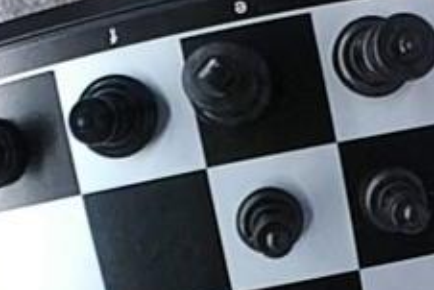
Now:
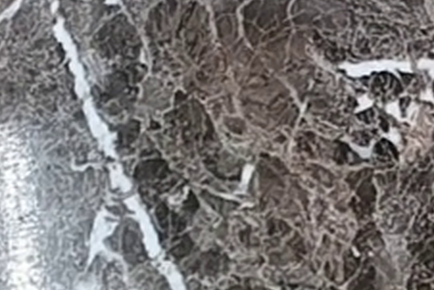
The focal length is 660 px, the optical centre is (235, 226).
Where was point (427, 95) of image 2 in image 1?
out of view
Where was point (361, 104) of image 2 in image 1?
out of view
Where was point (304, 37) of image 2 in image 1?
out of view
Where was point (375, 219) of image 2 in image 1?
out of view
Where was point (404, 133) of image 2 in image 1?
out of view
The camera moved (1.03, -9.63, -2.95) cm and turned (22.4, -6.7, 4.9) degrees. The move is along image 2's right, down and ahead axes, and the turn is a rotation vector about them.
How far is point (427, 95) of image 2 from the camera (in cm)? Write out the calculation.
Same point in image 1: out of view, so can't triangulate
Depth ≈ 22.4 cm
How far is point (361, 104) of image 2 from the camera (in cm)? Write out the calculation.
Same point in image 1: out of view, so can't triangulate
Depth ≈ 22.7 cm
